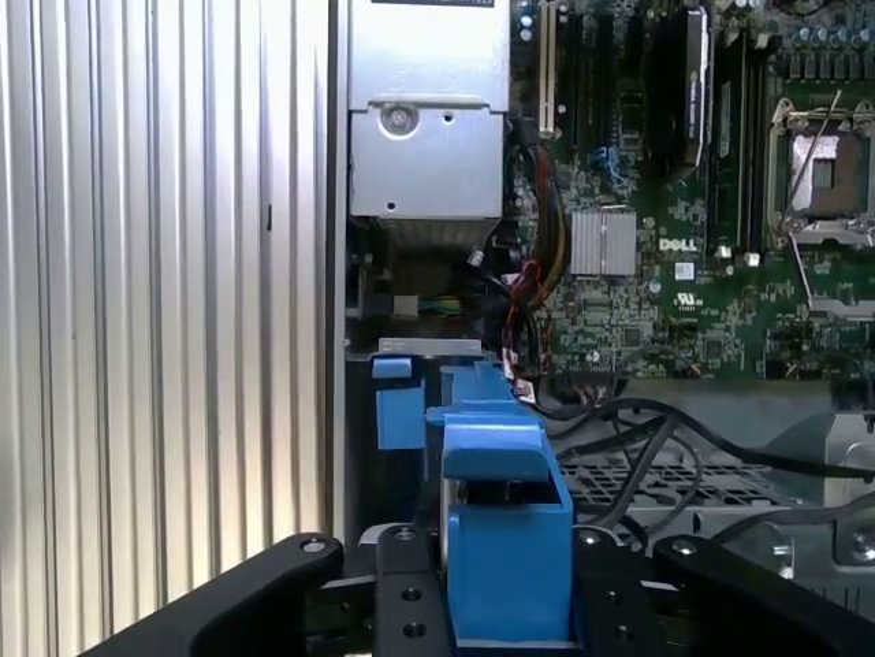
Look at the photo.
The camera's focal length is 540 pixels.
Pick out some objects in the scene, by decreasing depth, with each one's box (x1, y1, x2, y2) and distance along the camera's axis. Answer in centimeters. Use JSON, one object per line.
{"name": "black cable", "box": [551, 416, 664, 463], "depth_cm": 38.2}
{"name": "green computer motherboard", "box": [548, 0, 875, 379], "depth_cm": 36.0}
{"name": "black cable", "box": [647, 434, 704, 537], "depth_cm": 30.1}
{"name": "black cable", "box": [711, 491, 875, 543], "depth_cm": 27.1}
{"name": "black cable", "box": [592, 416, 678, 528], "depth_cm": 20.4}

